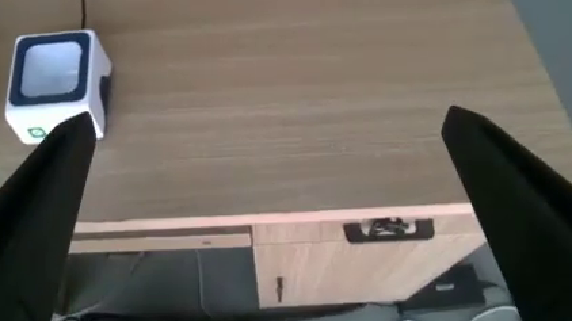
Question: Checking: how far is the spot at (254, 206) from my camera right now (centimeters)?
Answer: It's 45.6 centimeters away.

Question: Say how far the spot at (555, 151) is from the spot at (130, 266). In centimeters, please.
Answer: It comes to 96.1 centimeters.

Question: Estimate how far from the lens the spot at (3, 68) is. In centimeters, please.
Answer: Looks like 51.6 centimeters.

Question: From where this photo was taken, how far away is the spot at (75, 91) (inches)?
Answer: It's about 17.4 inches away.

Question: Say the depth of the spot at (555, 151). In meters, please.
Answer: It's 0.512 meters away.

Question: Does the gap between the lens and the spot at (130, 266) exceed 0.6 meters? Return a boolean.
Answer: true

